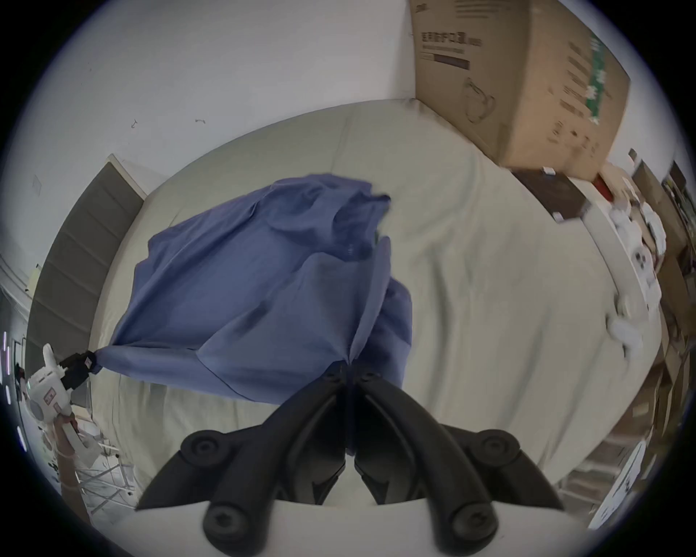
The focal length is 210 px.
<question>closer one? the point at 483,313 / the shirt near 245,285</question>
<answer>point at 483,313</answer>
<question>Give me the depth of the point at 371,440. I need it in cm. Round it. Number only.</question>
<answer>7</answer>
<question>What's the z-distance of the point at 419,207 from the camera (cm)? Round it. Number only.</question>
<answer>30</answer>
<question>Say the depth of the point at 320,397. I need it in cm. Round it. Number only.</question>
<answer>7</answer>
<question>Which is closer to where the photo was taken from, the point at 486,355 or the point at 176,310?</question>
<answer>point at 486,355</answer>
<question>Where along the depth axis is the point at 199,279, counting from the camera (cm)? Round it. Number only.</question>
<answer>30</answer>
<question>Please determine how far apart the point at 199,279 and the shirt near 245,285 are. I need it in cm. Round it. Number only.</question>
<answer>11</answer>
